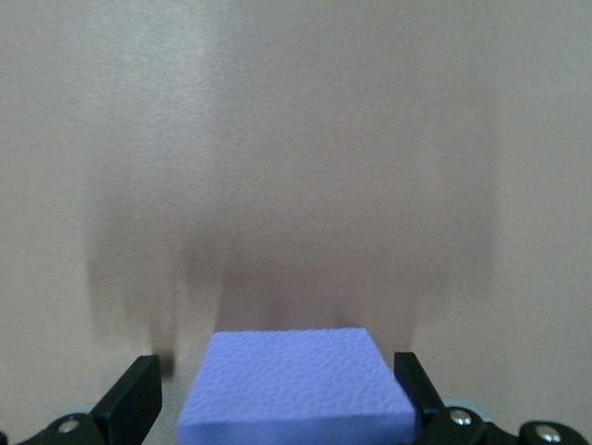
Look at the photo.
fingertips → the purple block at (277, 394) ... 0.06 meters.
